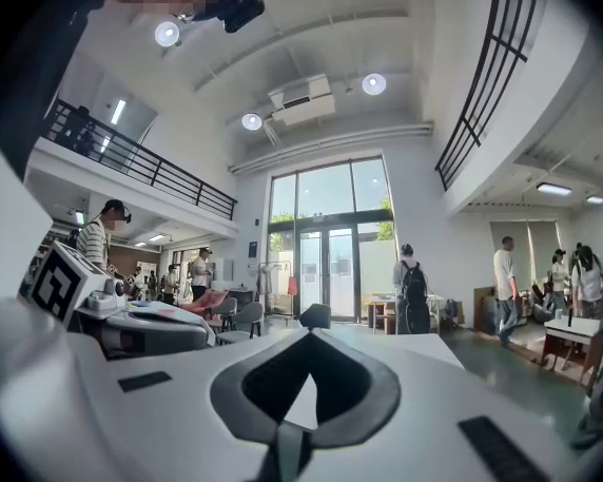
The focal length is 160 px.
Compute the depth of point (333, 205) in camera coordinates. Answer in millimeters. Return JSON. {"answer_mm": 4390}
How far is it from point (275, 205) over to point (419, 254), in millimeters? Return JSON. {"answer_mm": 4298}
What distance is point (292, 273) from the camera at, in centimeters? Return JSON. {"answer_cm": 432.5}
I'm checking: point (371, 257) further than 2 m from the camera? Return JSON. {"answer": true}
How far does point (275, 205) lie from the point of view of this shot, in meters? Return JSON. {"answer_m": 5.130}
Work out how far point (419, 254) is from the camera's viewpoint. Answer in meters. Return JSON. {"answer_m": 3.032}
